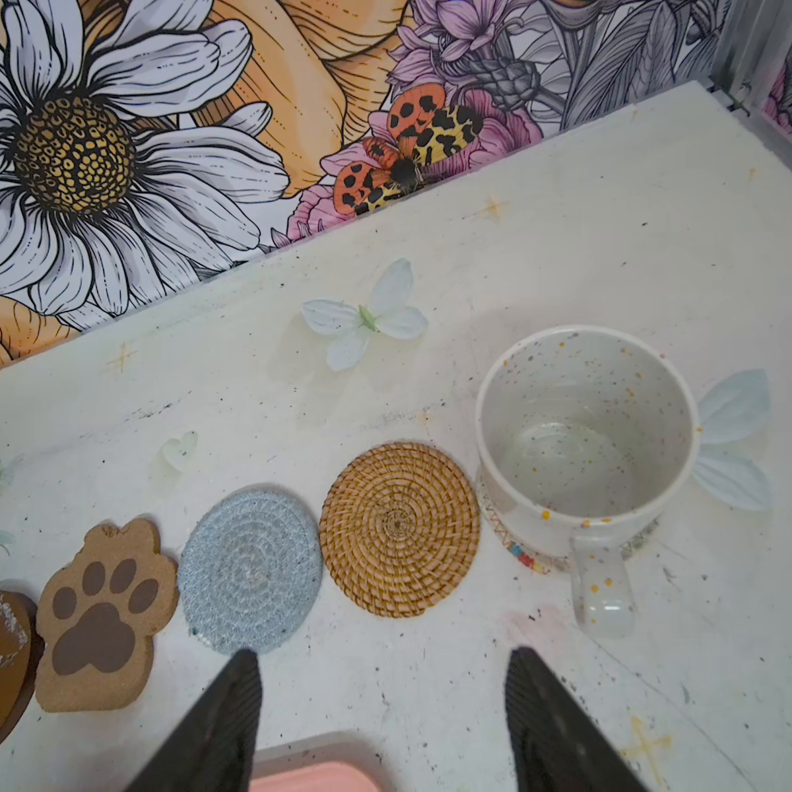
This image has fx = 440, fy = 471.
Prompt: Pulling the grey-blue woven round toward the side edge of the photo it's closest to: left or right?
Response: left

Prompt: Reading this photo right to left, which comes first, the grey-blue woven round or the plain white ceramic mug?
Response: the plain white ceramic mug

Prompt: Turning the picture 90 degrees anticlockwise into portrait, which half would hold the plain white ceramic mug, the top or bottom?
Response: top

